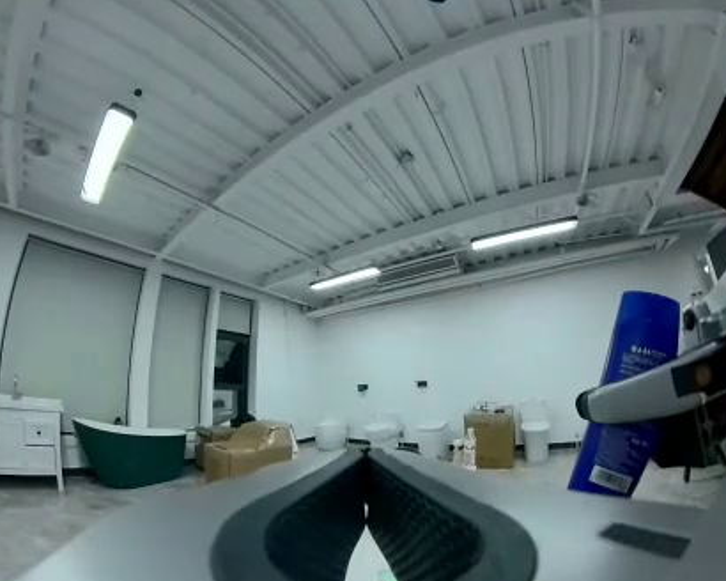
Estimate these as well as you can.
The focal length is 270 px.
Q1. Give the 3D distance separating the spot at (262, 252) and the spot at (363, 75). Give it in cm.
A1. approx 268.6 cm

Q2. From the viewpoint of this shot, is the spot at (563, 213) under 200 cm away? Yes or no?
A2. no

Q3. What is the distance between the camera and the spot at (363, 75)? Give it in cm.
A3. Looks like 151.2 cm.

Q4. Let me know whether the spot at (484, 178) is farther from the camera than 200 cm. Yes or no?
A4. yes

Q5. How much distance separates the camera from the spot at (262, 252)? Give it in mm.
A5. It's 3635 mm away.

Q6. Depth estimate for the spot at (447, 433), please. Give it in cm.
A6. That's 340.5 cm.

